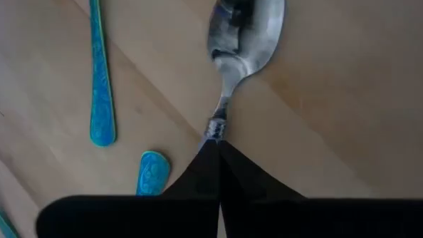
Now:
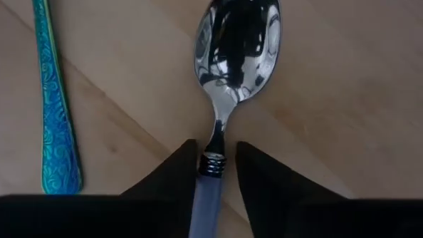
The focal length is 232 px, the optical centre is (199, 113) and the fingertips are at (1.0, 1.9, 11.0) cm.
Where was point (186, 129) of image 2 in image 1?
[198, 98]
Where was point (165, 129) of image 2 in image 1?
[181, 96]
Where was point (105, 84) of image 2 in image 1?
[137, 58]
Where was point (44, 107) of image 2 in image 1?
[93, 75]
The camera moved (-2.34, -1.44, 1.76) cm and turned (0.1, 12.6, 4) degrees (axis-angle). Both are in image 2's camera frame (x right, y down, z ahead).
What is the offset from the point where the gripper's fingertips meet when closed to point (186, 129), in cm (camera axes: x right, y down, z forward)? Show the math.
In image 1: (198, 98)
Lens distortion: small
Without the rotation = (198, 98) rotated by (-0.1, -12.6, -4) degrees = (145, 100)
Parallax in x = 145 - 186 = -41 px
Pixels from centre = 145 - 199 = -54 px
Depth = (focal length * move right - pixels from centre * move ahead) / parallax = (232 * (-2.34) - (-54) * 1.76) / (-41) = (-542.88 - (-95.04)) / (-41) = -447.84 / (-41) = 10.9 cm
Right of the camera = (x - centre x) * depth / focal length = (186 - 199) * 10.9 / 232 = -0.6 cm
Down from the camera = (y - centre y) * depth / focal length = (129 - 113) * 10.9 / 232 = 0.8 cm
From the fingertips = (right, down, depth) - fingertips = (-0.6, 0.8, 10.9) - (1.0, 1.9, 11.0) = (-1.6, -1.1, -0.1) cm
Is that point where the fingertips would close? maybe
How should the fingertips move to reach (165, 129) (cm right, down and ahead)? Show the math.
In image 1: (181, 96)
Lens distortion: small
Without the rotation = (181, 96) rotated by (-0.1, -12.6, -4) degrees = (127, 99)
Parallax in x = 127 - 165 = -38 px
Pixels from centre = 127 - 199 = -72 px
Depth = (focal length * move right - pixels from centre * move ahead) / parallax = (232 * (-2.34) - (-72) * 1.76) / (-38) = (-542.88 - (-126.72)) / (-38) = -416.16 / (-38) = 11.0 cm
Right of the camera = (x - centre x) * depth / focal length = (165 - 199) * 11.0 / 232 = -1.6 cm
Down from the camera = (y - centre y) * depth / focal length = (129 - 113) * 11.0 / 232 = 0.8 cm
From the fingertips = (right, down, depth) - fingertips = (-1.6, 0.8, 11.0) - (1.0, 1.9, 11.0) = (-2.6, -1.1, 0.0) cm
Is that point where the fingertips would close? maybe
